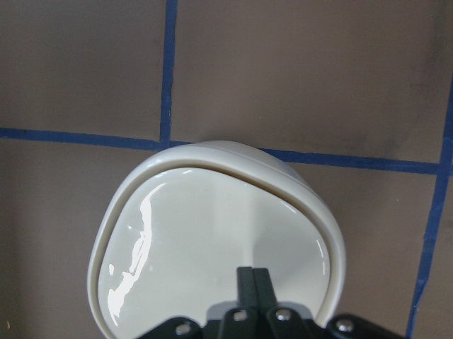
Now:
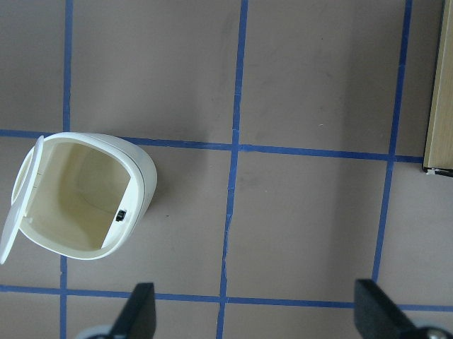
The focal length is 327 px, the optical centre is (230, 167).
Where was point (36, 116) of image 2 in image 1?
[121, 113]
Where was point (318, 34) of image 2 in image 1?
out of view
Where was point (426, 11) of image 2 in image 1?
out of view
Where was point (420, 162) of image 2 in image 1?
out of view
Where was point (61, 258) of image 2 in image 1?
hidden
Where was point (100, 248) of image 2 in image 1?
out of view
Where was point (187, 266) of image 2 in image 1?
out of view
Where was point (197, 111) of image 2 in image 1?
[383, 106]
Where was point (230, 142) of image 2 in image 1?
[436, 160]
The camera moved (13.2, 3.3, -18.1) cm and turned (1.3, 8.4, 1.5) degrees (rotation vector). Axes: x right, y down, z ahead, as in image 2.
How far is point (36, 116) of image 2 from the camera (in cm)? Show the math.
In image 1: (121, 113)
Lens distortion: small
Without the rotation = (121, 113) rotated by (-1.3, -8.4, -1.5) degrees = (64, 121)
Parallax in x = 64 - 36 = 28 px
Pixels from centre = 64 - 230 = -166 px
Depth = (focal length · move right - pixels from centre · move ahead) / parallax = (327 · 13.2 - (-166) · (-18.1)) / 28 = (4316.4 - 3004.6) / 28 = 1311.8 / 28 = 46.9 cm
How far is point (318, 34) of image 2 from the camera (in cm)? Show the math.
In image 1: out of view, so can't triangulate
Depth by eye ≈ 46.5 cm
